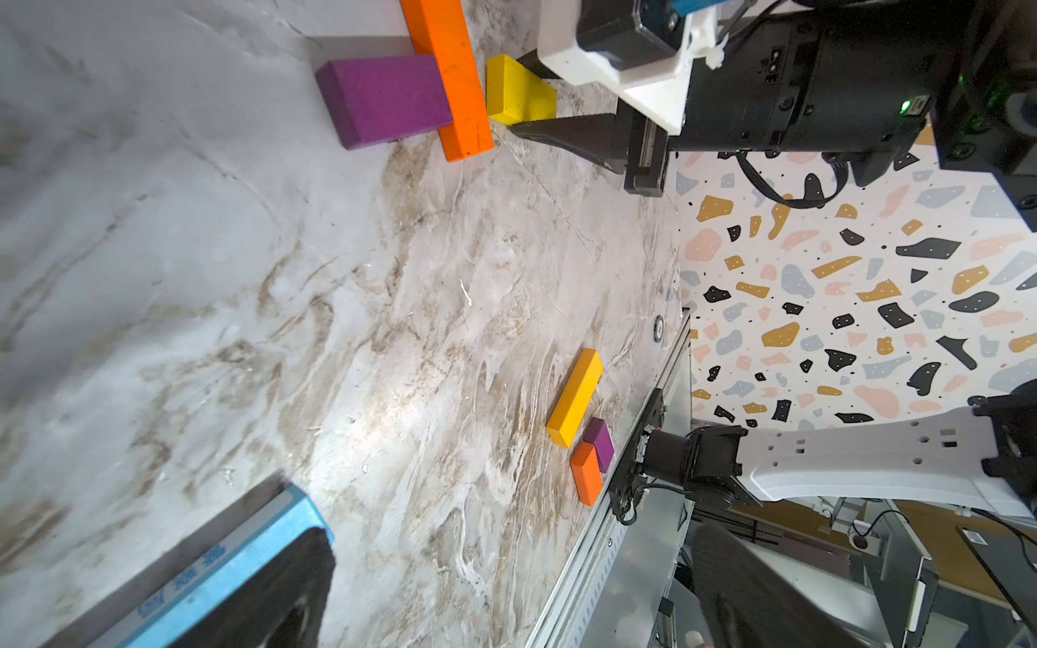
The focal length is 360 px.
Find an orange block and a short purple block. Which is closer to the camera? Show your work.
Orange block: at (585, 457), depth ~ 36.9 cm
Short purple block: at (383, 95), depth ~ 16.0 cm
Compare the depths: 16.0 < 36.9
Closer to the camera: short purple block
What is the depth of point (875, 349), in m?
0.594
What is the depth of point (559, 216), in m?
0.311
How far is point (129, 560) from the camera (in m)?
0.121
